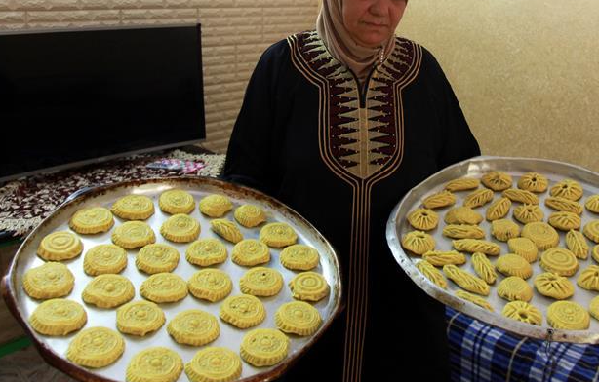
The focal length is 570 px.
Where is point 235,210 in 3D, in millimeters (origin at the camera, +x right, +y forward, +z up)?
(-147, 1366, -43)

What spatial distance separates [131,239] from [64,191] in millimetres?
1152

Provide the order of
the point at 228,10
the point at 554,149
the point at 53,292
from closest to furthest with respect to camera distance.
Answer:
the point at 53,292
the point at 554,149
the point at 228,10

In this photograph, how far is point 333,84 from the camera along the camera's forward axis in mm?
1329

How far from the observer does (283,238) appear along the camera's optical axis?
4.11ft

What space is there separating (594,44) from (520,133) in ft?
1.71

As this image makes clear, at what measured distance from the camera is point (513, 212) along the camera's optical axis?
1.38 meters

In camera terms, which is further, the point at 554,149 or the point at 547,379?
the point at 554,149

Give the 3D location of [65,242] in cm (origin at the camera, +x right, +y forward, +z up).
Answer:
(-46, 119, -10)

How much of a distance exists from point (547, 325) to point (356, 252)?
43 cm

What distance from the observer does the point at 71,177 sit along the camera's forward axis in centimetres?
240

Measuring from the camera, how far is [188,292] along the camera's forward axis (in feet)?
3.80

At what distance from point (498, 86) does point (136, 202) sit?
76.4 inches

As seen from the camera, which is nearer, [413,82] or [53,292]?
[53,292]

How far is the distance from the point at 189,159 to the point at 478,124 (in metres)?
1.41

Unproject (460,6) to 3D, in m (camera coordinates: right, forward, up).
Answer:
(0.80, 2.74, 0.92)

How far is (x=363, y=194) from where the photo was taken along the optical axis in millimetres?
1282

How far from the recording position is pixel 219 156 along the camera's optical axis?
2.68 m

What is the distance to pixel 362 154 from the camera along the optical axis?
1.30 metres

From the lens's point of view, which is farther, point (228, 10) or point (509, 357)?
point (228, 10)

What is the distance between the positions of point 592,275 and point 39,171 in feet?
6.65

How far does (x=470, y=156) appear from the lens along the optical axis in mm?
1476

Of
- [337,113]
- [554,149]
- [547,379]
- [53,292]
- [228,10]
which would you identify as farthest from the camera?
[228,10]
